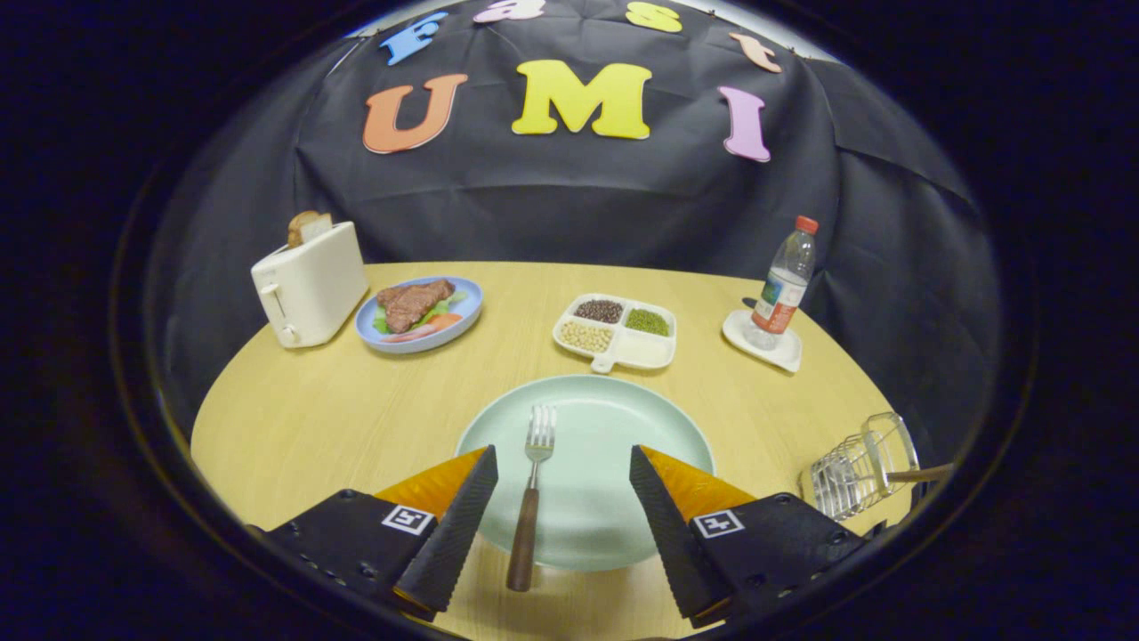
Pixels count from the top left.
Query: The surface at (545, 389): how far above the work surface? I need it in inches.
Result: About 1 inch
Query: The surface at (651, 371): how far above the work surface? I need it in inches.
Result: About 0 inches
